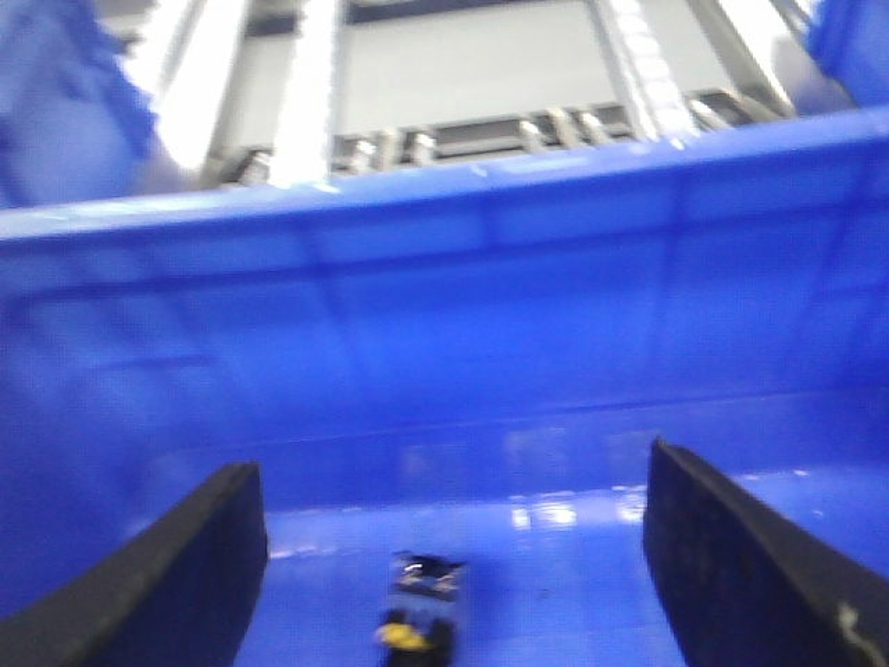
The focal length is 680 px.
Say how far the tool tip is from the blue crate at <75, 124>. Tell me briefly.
About 0.441m.
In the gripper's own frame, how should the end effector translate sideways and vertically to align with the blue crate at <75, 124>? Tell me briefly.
It's 0.239m left and 0.033m up in the gripper's frame.
